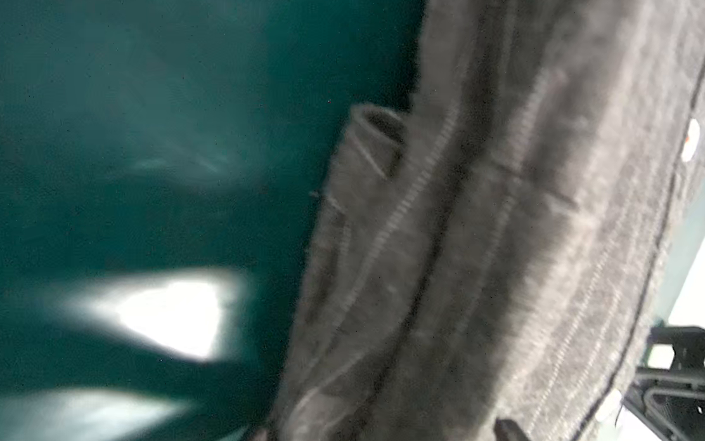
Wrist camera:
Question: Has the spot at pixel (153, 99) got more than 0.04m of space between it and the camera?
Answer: yes

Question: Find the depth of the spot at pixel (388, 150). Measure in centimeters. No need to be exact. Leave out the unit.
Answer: 8

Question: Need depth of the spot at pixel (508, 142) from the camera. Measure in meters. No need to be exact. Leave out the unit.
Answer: 0.07

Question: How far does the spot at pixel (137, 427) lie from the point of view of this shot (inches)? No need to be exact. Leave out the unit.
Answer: 3

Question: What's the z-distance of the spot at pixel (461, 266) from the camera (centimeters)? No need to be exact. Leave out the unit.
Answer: 8

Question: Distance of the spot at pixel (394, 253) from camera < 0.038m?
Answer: no

